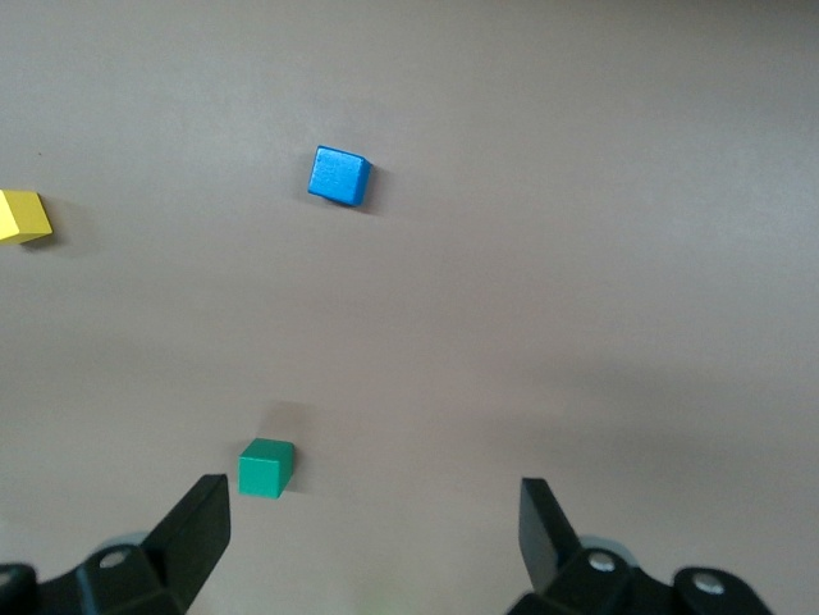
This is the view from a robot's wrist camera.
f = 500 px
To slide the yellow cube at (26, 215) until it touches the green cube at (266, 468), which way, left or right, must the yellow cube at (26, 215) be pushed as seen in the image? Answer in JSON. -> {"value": "right"}
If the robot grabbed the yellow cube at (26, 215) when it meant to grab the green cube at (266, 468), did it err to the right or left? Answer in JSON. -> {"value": "left"}
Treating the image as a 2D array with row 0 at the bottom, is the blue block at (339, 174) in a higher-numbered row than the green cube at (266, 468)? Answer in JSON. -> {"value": "yes"}
